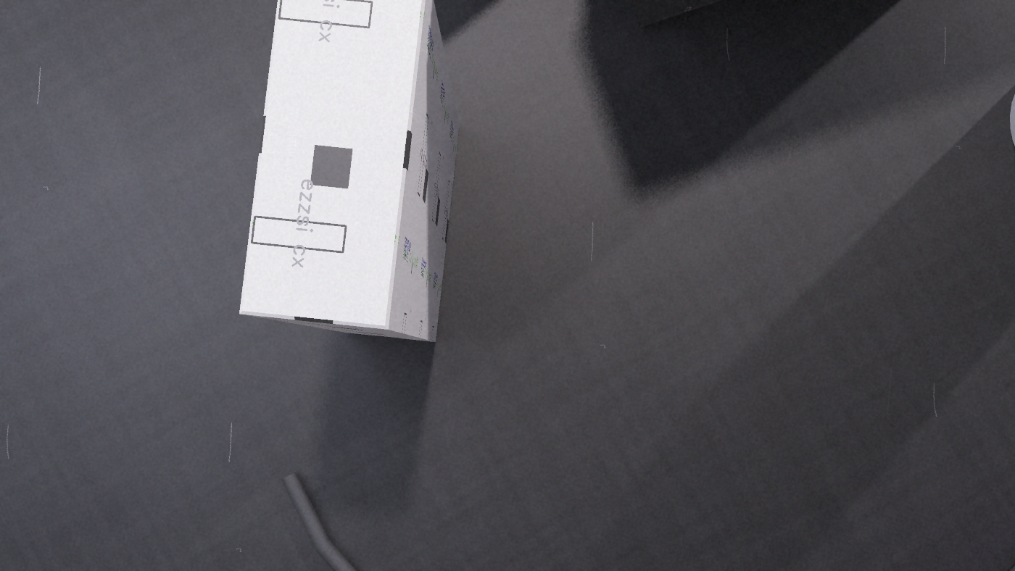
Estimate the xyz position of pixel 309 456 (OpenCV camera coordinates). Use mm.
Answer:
(-77, 67, 423)

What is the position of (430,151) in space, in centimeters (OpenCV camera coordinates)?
(-2.3, -3.9, 31.7)

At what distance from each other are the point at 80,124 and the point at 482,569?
236 mm

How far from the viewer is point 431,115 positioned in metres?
0.310

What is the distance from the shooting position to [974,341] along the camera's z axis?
426 millimetres

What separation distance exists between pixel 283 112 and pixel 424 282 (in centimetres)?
9.8

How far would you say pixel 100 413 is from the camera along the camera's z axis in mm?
424

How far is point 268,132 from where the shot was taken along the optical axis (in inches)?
10.22

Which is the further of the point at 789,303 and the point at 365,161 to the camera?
the point at 789,303

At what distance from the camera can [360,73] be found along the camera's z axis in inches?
10.26

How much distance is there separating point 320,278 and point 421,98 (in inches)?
2.17

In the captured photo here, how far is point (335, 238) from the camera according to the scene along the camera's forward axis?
25.8 centimetres

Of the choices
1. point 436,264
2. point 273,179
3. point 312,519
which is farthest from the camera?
point 312,519

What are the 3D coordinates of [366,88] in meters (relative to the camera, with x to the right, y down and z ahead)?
(-0.034, -0.047, 0.260)

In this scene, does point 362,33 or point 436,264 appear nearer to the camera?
point 362,33

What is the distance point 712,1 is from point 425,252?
17.6 centimetres

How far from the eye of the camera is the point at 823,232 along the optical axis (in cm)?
42.9

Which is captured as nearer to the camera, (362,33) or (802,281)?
(362,33)

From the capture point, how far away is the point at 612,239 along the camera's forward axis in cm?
42.8

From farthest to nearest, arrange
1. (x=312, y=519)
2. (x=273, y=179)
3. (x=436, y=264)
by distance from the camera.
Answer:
(x=312, y=519) → (x=436, y=264) → (x=273, y=179)

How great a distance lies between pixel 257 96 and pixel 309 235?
0.633 feet

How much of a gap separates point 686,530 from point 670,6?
20.2 cm

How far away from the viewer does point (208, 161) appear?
1.413 feet
